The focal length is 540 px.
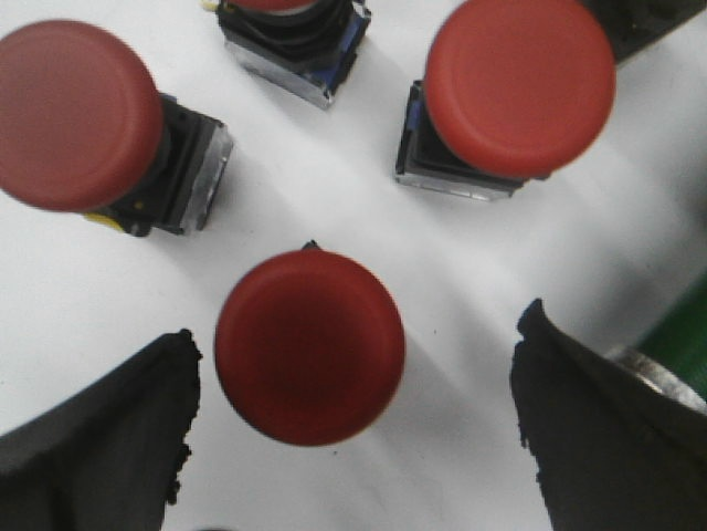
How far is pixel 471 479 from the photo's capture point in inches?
7.07

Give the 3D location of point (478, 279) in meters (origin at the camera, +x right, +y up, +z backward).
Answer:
(0.042, -0.013, -0.183)

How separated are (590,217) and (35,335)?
18.9 cm

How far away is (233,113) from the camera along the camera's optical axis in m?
0.184

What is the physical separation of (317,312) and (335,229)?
0.079 m

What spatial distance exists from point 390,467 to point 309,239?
0.080 metres

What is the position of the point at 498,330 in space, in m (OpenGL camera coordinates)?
(0.048, -0.030, -0.182)

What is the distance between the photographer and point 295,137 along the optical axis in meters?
0.184

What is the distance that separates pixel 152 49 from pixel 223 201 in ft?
0.186

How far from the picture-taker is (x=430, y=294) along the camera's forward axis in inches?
7.17

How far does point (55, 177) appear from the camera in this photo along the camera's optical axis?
107 mm

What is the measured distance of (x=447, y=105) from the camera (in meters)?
0.109

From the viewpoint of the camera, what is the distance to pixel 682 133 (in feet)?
0.608

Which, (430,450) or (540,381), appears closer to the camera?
(540,381)

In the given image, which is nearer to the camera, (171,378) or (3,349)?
(171,378)

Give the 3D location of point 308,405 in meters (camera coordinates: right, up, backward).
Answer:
(-0.009, -0.032, -0.105)

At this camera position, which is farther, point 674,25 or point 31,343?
point 31,343

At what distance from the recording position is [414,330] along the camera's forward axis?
0.596 ft

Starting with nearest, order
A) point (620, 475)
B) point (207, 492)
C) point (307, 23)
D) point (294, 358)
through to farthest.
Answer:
point (620, 475) → point (294, 358) → point (307, 23) → point (207, 492)

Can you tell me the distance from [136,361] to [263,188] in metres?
0.091

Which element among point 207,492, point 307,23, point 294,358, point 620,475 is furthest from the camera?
point 207,492

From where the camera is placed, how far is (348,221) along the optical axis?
0.183 m

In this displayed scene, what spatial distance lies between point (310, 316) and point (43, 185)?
2.30 inches
